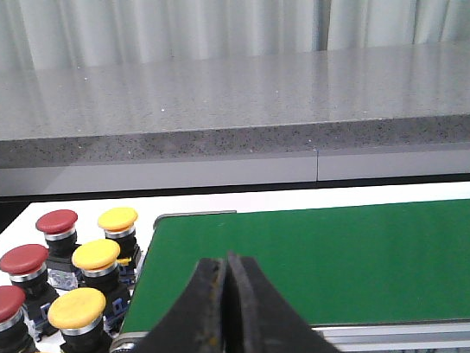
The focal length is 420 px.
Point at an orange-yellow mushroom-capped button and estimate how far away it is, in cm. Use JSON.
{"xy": [97, 254], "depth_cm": 34.7}
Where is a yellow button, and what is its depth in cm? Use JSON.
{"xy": [76, 309], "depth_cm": 29.1}
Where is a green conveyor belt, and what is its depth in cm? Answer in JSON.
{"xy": [417, 261], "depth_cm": 31.4}
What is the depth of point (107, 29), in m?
1.024
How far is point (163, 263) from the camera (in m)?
0.336
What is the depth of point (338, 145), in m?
0.568
